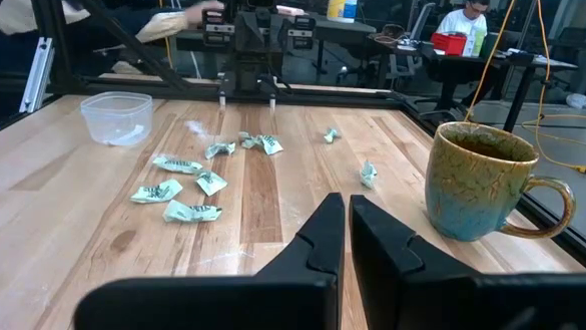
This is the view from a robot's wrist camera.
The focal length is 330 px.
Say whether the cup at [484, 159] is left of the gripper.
No.
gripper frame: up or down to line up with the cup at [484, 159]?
down
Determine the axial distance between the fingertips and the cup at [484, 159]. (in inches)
7.1
